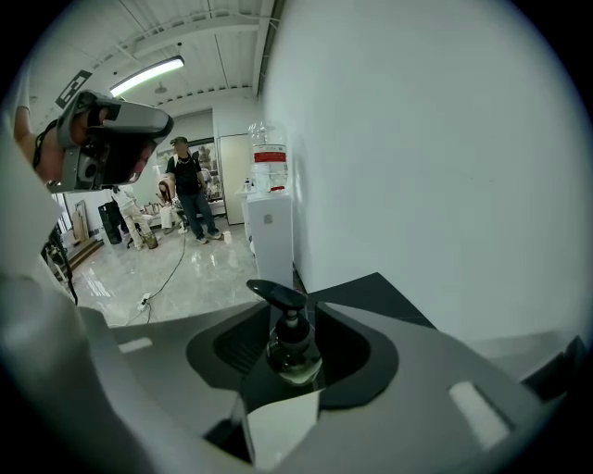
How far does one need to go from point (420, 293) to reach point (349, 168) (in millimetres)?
400

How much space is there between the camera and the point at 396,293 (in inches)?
11.50

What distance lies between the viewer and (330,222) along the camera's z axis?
0.60 meters

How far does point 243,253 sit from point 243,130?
255.6cm

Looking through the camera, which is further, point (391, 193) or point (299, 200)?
point (299, 200)

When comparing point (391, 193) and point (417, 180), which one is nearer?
point (417, 180)

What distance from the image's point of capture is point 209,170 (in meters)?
2.79

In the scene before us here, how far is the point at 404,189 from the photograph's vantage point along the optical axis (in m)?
0.25

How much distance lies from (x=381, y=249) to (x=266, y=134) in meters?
0.90

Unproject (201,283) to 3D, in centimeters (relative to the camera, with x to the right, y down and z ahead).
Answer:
(-97.4, 50.0, 124.1)

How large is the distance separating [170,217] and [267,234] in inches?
111.54

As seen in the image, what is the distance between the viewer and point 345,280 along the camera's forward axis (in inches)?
21.29

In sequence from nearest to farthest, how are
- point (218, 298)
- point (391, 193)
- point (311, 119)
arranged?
point (391, 193), point (311, 119), point (218, 298)

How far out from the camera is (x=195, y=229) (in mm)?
1823

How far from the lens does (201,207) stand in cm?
182.1

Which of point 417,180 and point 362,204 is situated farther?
point 362,204

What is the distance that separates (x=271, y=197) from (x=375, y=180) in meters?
0.65

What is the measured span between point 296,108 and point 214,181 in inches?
115.97

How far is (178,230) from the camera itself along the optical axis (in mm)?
2231

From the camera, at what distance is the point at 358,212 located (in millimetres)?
414

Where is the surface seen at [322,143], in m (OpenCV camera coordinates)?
(0.114, -0.392, 0.525)

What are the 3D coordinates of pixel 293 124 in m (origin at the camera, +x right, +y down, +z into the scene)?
(-0.019, -0.752, 0.803)

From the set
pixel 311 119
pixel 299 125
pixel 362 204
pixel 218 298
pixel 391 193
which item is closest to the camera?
pixel 391 193
